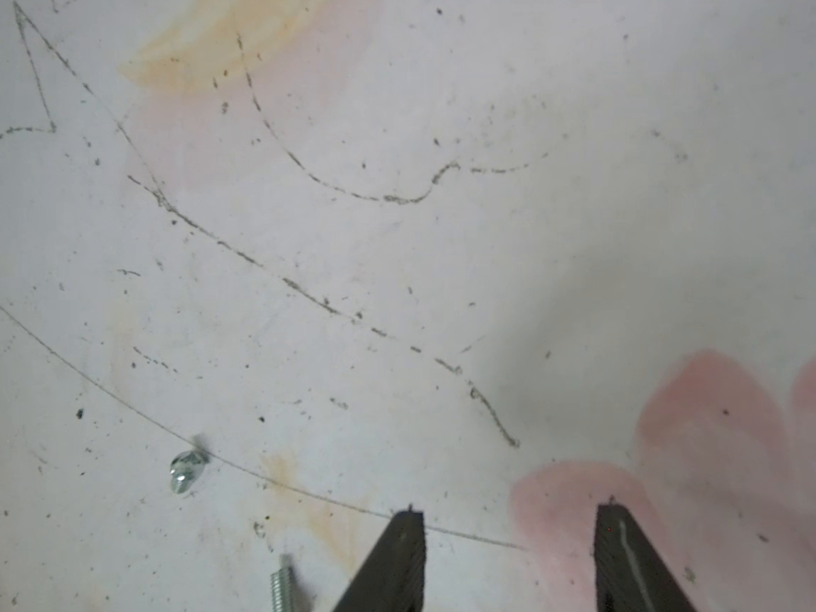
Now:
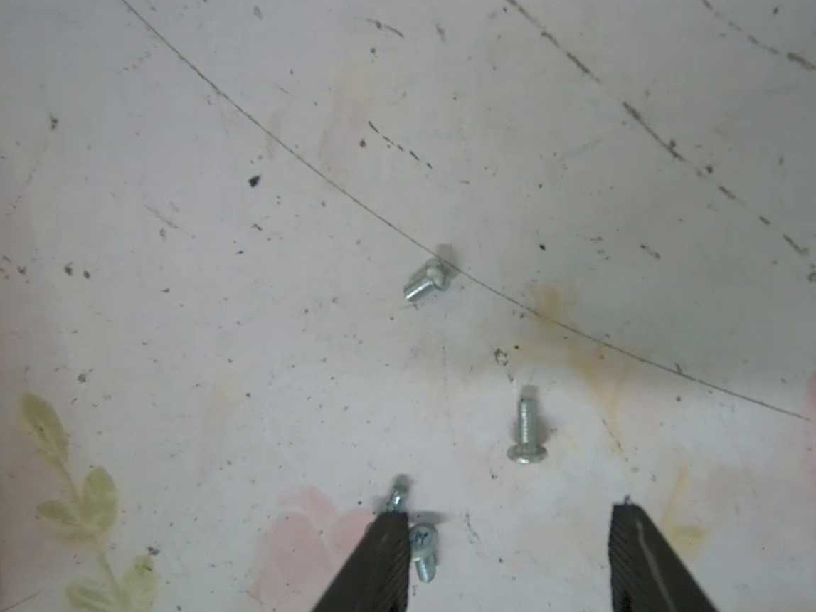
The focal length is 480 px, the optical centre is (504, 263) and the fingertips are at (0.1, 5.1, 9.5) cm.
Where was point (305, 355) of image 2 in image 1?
[134, 554]
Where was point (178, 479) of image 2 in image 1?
out of view
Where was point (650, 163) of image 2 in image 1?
[315, 323]
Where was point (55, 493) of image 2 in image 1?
out of view
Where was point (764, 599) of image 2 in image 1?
out of view
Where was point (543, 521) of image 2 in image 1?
out of view
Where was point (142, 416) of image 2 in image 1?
out of view
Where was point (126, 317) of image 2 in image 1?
[30, 543]
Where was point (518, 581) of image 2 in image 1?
out of view
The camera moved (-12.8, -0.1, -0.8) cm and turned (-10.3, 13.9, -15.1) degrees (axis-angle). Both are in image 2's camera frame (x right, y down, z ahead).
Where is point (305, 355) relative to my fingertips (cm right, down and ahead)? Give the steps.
Match in image 1: (134, 554)
Lens distortion: small
Without the rotation = (134, 554) rotated by (10.3, -13.9, 15.1) degrees = (-125, 370)
Parallax in x = -125 − 305 = -430 px
Pixels from centre = -125 − 504 = -629 px
Depth = (focal length × move right − pixels from centre × move ahead) / parallax = (480 × (-12.8) − (-629) × (-0.8)) / (-430) = (-6144 − 503.2) / (-430) = -6647.2 / (-430) = 15.5 cm
Right of the camera ≈ -6.4 cm
Down from the camera ≈ 2.8 cm
Offset = (right, down, depth) − fingertips = (-6.4, 2.8, 15.5) − (0.1, 5.1, 9.5) = (-6.5, -2.3, 6.0) cm
Between the fingers? no
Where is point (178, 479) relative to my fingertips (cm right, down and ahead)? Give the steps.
Match in image 1: out of view, so can't triangulate
Estimated depth ≈ 16.8 cm
Right of the camera ≈ -11.4 cm
Down from the camera ≈ 7.1 cm
Offset = (right, down, depth) − fingertips = (-11.4, 7.1, 16.8) − (0.1, 5.1, 9.5) = (-11.5, 2.0, 7.3) cm
Between the fingers? no
